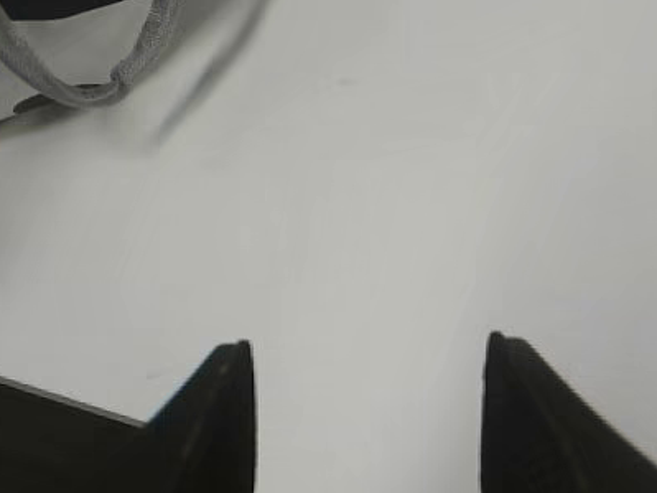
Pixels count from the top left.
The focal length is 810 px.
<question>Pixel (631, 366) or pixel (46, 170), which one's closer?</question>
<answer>Pixel (631, 366).</answer>
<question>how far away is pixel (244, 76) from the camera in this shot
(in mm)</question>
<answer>541 mm.</answer>
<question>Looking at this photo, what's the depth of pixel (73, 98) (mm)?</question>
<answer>445 mm.</answer>
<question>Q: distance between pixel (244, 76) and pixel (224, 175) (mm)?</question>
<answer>81 mm.</answer>
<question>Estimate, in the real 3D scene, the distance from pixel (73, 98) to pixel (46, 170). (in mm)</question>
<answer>85 mm.</answer>
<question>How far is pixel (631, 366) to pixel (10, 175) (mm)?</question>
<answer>383 mm.</answer>
